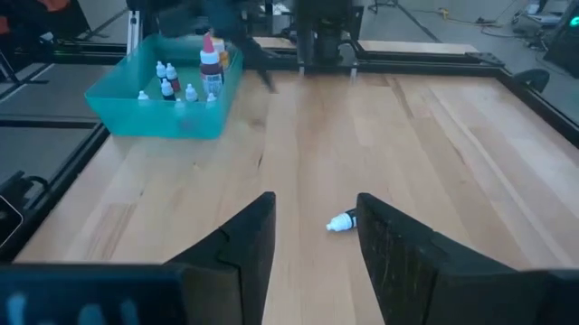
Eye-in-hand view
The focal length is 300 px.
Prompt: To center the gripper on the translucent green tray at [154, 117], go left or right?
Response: left

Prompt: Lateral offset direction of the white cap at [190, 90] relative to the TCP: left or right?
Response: left

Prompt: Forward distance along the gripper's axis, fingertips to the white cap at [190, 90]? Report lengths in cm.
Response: 37.0 centimeters

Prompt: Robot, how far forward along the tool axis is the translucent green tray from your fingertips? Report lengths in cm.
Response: 30.8 centimeters

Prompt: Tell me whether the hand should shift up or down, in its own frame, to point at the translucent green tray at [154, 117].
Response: down

